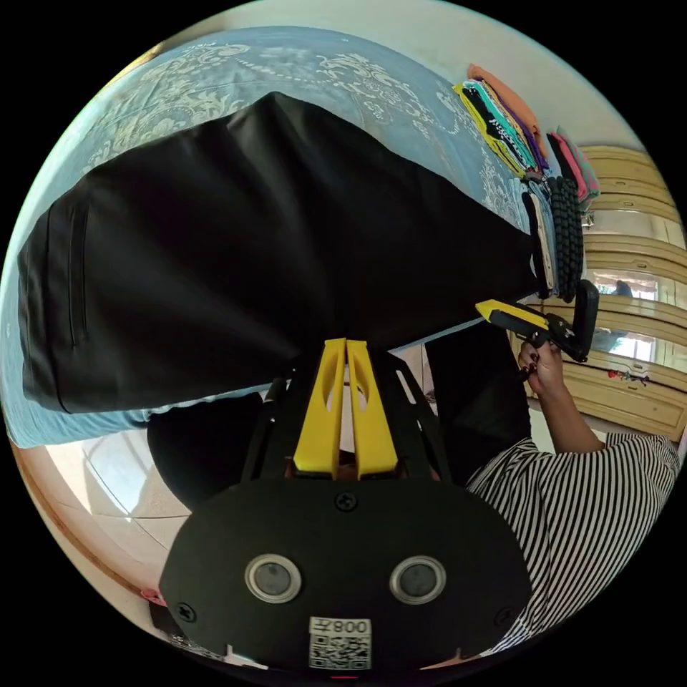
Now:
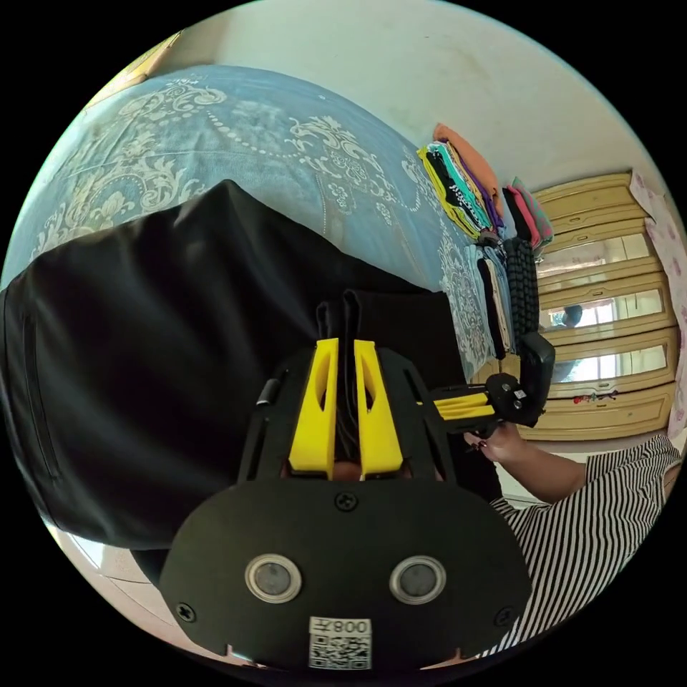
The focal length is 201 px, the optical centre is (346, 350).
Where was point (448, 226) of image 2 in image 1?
[490, 156]
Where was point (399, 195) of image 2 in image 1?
[436, 118]
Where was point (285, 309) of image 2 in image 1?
[330, 182]
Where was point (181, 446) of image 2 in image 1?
[220, 291]
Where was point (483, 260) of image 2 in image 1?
[527, 193]
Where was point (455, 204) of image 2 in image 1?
[496, 137]
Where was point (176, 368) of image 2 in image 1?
[226, 221]
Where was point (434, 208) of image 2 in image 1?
[474, 137]
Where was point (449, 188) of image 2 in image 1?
[488, 122]
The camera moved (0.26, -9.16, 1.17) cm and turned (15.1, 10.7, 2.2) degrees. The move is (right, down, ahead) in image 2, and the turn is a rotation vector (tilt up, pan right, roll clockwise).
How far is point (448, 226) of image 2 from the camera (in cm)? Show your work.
In image 1: (490, 156)
Lens distortion: too large to triangulate
Depth ~ 58.3 cm
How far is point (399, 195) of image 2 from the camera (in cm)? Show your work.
In image 1: (436, 118)
Lens distortion: too large to triangulate
Depth ~ 41.3 cm
